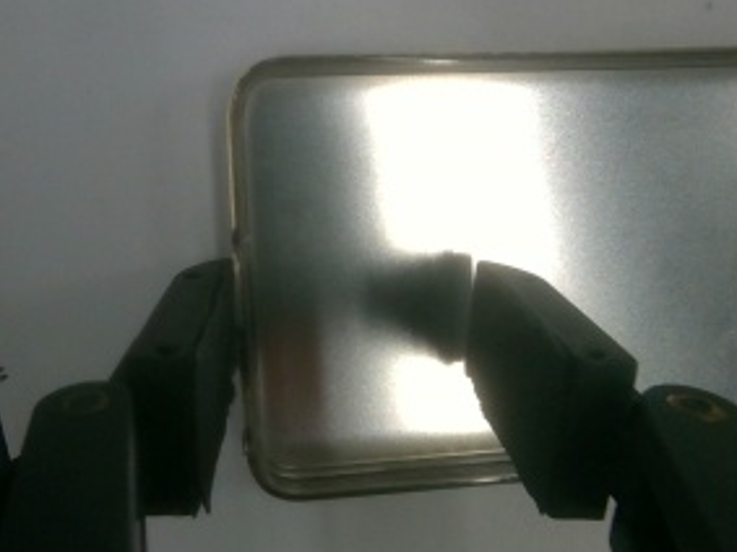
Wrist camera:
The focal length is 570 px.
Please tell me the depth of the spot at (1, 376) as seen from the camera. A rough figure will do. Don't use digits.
Ten centimetres.

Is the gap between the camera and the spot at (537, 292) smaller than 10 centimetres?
Yes.

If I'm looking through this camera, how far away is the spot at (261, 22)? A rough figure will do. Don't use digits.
Ten centimetres.

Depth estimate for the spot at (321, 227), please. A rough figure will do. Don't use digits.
Eleven centimetres.

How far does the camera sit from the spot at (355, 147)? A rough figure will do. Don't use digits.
Eleven centimetres.

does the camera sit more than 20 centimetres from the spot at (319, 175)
No.

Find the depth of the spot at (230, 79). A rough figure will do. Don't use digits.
Ten centimetres.

